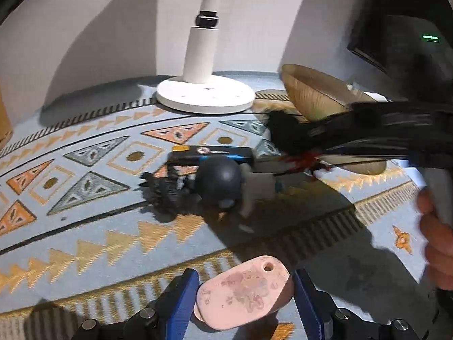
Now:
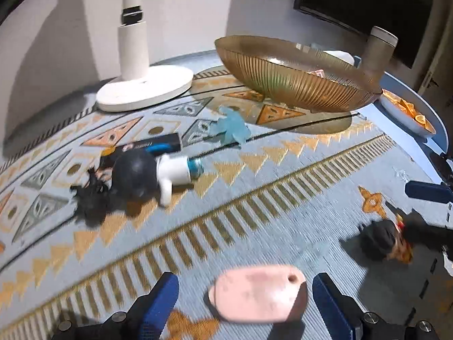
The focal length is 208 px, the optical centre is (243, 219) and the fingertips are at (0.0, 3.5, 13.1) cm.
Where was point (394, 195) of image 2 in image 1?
[418, 236]
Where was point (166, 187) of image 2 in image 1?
[248, 198]
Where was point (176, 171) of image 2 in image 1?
[263, 186]
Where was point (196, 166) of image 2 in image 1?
[280, 185]
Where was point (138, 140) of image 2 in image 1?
[209, 145]
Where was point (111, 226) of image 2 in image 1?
[186, 224]
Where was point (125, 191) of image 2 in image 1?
[207, 194]
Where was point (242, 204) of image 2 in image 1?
[311, 227]
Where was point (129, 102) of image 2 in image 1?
[194, 105]
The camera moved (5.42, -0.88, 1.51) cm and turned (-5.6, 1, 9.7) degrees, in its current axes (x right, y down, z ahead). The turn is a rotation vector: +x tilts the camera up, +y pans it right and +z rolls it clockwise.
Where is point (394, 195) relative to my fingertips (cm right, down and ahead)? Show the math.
Match in image 1: (418, 236)
Lens distortion: too large to triangulate
Depth by eye ~ 19.3 cm
Right of the camera ~ 17.5 cm
Down from the camera ~ -2.8 cm
From the fingertips = (right, down, depth) - fingertips = (17.5, -2.8, 19.3) - (0.0, 3.5, 13.1) = (17.5, -6.3, 6.2) cm
If I closed now, would that point be between the fingertips? no
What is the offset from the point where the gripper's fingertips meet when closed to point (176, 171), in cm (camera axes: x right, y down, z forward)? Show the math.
Match in image 1: (263, 186)
Lens distortion: small
Corrected for the turn = (263, 186) rotated by (5.6, -1, -9.7) degrees = (252, 162)
Parallax in x = 252 - 176 = 76 px
Pixels from centre = 252 - 243 = 9 px
Depth = (focal length * move right - pixels from centre * move ahead) / parallax = (208 * 5.42 - 9 * 1.51) / 76 = (1127.36 - 13.59) / 76 = 1113.77 / 76 = 14.7 cm
Right of the camera ~ -5.0 cm
Down from the camera ~ -3.6 cm
From the fingertips = (right, down, depth) - fingertips = (-5.0, -3.6, 14.7) - (0.0, 3.5, 13.1) = (-5.0, -7.1, 1.6) cm
If I closed now, would that point be between the fingertips? no
